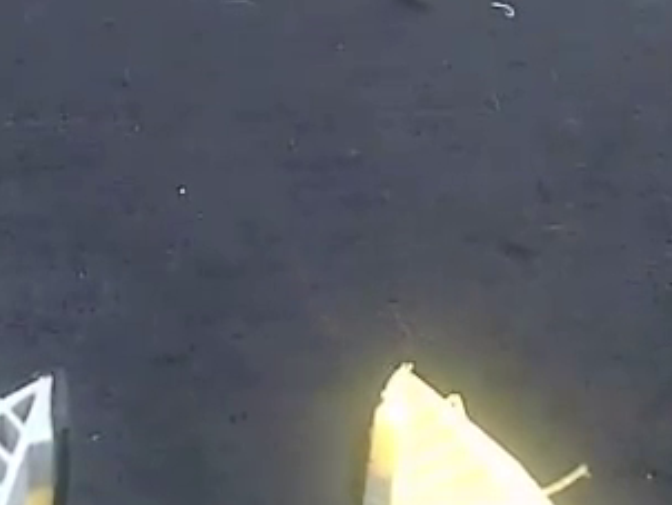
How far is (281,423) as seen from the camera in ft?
0.811

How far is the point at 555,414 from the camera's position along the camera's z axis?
0.266 meters

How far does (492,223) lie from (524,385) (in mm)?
50

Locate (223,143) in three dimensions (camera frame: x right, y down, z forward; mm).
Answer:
(-32, -32, 291)

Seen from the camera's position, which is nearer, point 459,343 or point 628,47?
point 459,343

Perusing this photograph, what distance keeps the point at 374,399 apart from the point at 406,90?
0.107m

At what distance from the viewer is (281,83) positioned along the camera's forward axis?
30.9 cm

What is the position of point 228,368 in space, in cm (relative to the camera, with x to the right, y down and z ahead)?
(-2.7, 2.9, 25.2)

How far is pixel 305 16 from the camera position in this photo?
327 millimetres

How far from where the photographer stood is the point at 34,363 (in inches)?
9.44

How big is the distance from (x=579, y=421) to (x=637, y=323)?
36mm

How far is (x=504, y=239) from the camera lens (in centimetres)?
29.3

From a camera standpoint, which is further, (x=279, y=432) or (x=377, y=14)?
(x=377, y=14)

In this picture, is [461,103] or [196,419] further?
[461,103]

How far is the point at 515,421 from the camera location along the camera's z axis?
0.861 feet

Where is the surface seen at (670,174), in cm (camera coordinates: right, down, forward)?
(9.8, -2.3, 31.9)

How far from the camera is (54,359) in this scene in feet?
0.794

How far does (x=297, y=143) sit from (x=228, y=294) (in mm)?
57

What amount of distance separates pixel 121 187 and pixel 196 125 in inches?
1.28

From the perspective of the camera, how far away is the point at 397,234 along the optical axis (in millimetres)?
286

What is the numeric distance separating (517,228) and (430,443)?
183mm
